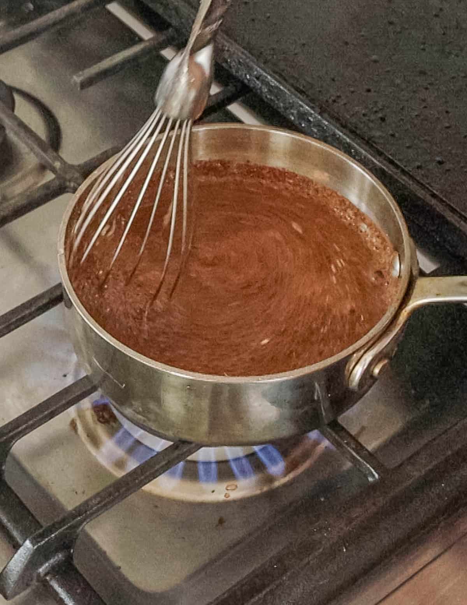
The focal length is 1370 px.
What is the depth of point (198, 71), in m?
0.662
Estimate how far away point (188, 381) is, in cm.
66.3
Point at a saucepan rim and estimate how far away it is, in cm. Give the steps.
Position in the image: (263, 377)
Endpoints: (67, 293), (411, 261)
Size in the image = √((411 - 67)² + (293 - 261)²) = 345 px
Real size ≈ 17.3 cm
Depth = focal length · real size / size in the image = 1370 · 17.3 / 345 = 68.7 cm
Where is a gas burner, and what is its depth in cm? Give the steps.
Position in the image: (197, 468)
Endpoints: (72, 424), (304, 470)
Size in the image = √((304 - 72)² + (470 - 424)²) = 237 px
Real size ≈ 13.0 cm
Depth = focal length · real size / size in the image = 1370 · 13.0 / 237 = 75.1 cm
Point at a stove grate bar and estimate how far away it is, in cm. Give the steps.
Position in the image: (124, 59)
Endpoints: (75, 83), (175, 33)
Size in the image = √((175 - 75)² + (83 - 33)²) = 112 px
Real size ≈ 7.0 cm
Depth = focal length · real size / size in the image = 1370 · 7.0 / 112 = 85.6 cm
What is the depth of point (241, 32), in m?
0.860
